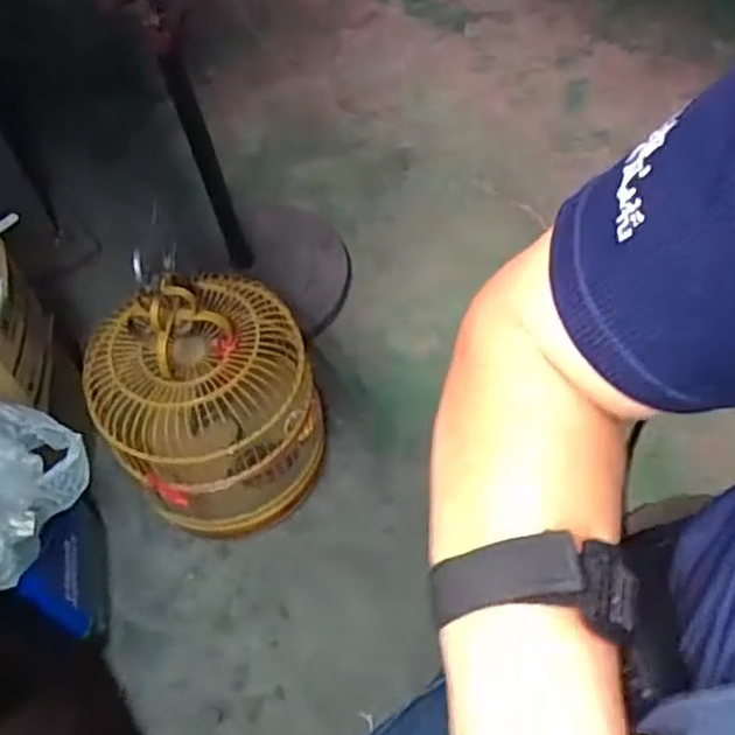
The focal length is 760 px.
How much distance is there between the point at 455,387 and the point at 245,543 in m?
1.02

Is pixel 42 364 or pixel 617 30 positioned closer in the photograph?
pixel 42 364

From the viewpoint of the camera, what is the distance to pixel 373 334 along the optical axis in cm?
155.9

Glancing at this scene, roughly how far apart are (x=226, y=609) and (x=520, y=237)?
1.07 metres

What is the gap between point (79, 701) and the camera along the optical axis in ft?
3.81

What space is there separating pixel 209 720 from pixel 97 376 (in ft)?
1.79

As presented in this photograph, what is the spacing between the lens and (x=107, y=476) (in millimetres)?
1407

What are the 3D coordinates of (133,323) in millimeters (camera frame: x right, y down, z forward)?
(-337, -63, 1096)

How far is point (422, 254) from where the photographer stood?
1713 mm

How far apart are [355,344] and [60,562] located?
2.254 ft

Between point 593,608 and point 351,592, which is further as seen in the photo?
point 351,592

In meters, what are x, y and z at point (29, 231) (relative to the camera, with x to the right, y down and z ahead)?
(-0.767, -0.309, 1.728)

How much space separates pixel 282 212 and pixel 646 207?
1498 mm

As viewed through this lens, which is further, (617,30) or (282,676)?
(617,30)

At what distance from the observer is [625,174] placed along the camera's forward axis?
268 millimetres

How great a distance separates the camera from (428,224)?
69.34 inches

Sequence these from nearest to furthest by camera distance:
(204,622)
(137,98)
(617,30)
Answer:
(204,622)
(137,98)
(617,30)

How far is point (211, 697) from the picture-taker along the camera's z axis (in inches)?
46.06

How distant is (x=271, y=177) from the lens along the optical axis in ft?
5.87

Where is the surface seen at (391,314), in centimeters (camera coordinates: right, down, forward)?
(5.0, -11.1, 159.5)

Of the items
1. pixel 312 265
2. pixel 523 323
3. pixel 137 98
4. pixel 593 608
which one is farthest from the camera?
pixel 137 98

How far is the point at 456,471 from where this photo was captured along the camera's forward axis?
30.8cm

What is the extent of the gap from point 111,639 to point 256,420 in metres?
0.49
